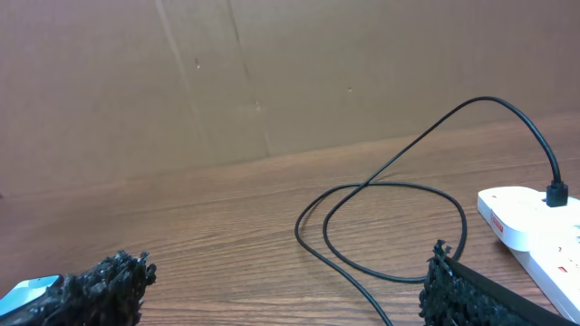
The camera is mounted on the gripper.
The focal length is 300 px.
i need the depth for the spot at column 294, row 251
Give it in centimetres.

37.1

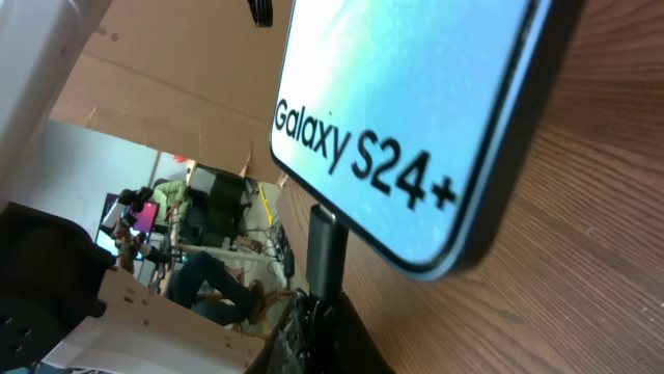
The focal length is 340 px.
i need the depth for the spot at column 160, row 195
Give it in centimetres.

328.7

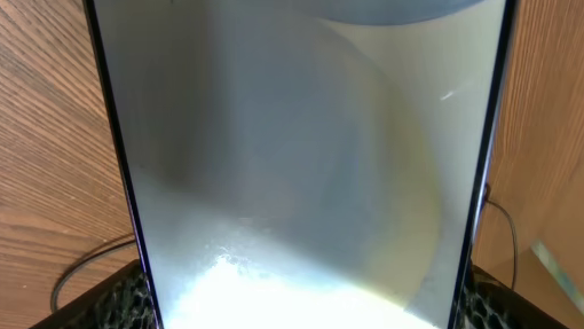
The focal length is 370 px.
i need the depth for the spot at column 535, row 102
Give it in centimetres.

37.7

